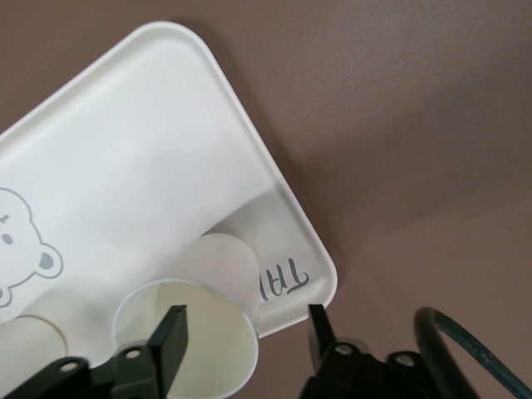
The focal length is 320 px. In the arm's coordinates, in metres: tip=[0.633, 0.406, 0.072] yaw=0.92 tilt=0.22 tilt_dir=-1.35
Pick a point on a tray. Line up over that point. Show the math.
Tray: pixel (125, 166)
Spot straight below the gripper: (250, 304)
Gap right in the image ≈ -0.100 m
Gap up in the image ≈ 0.064 m
Image right, in the arm's axes = (cos(yaw), sin(yaw)) = (cos(0.92), sin(0.92)) = (0.606, 0.796)
Image up, in the arm's axes = (-sin(yaw), cos(yaw)) = (-0.796, 0.606)
Move = gap right × image right + gap up × image up = -0.100 × (0.606, 0.796) + 0.064 × (-0.796, 0.606) = (-0.112, -0.041) m
Goal = tip + move = (0.633, 0.406) + (-0.112, -0.041) = (0.521, 0.365) m
Distance to move = √((-0.112)² + (-0.041)²) = 0.119 m
Lined up before moving (within 0.02 m)? 0.119 ≥ 0.02, so no
